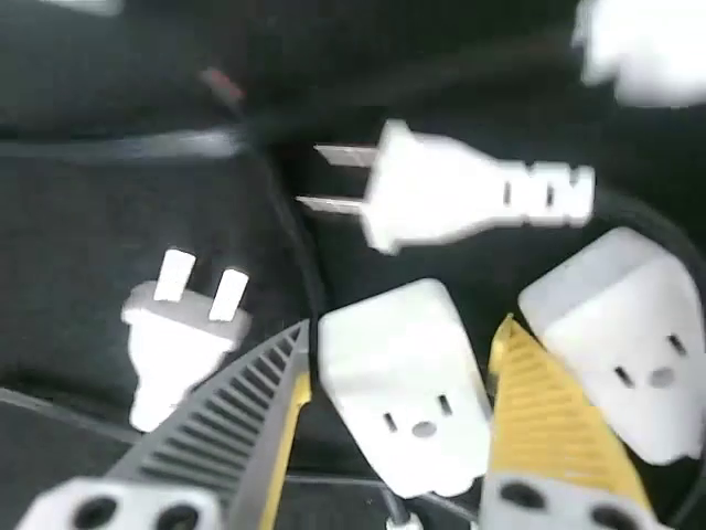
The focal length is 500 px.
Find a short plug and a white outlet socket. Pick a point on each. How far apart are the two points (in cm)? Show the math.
Short plug: pixel (182, 330), depth ≈ 11.0 cm
White outlet socket: pixel (403, 403), depth ≈ 10.6 cm
Offset in the image plane ≈ 5.0 cm
Depth offset = 11.0 − 10.6 = 0.4 cm
Distance = √(offset in the image plane² + depth offset²) = √(5.0² + 0.4²) = 5.0 cm
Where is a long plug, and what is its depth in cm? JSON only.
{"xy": [464, 197], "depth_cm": 9.4}
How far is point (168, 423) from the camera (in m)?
0.089
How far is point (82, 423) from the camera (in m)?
0.135
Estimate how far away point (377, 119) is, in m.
0.106
